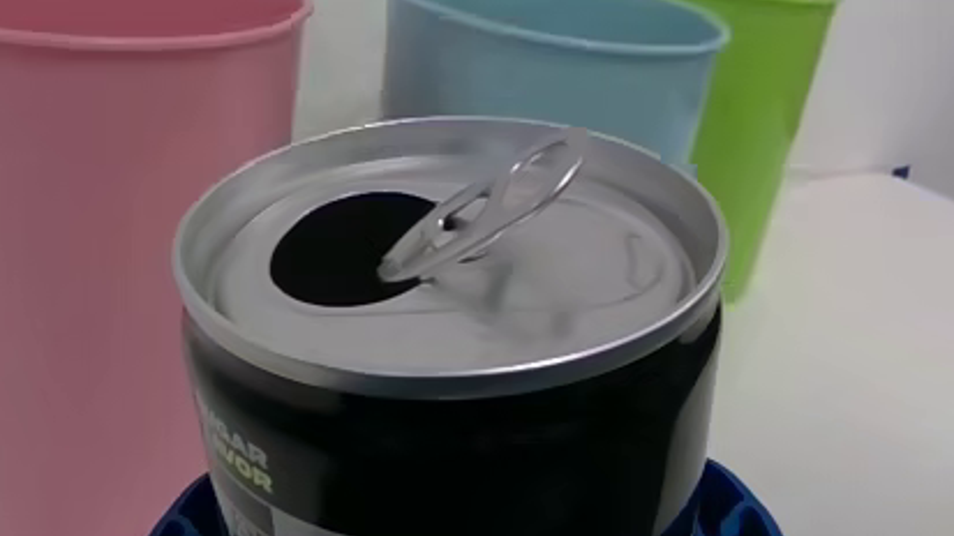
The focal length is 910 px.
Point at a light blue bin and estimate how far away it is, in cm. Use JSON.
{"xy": [631, 63], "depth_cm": 37.6}
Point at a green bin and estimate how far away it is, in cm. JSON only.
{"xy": [758, 95], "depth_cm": 57.6}
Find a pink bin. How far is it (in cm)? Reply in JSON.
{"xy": [65, 130], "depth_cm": 28.8}
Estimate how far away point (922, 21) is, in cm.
88.4
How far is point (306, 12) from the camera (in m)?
0.344
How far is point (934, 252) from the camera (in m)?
0.793
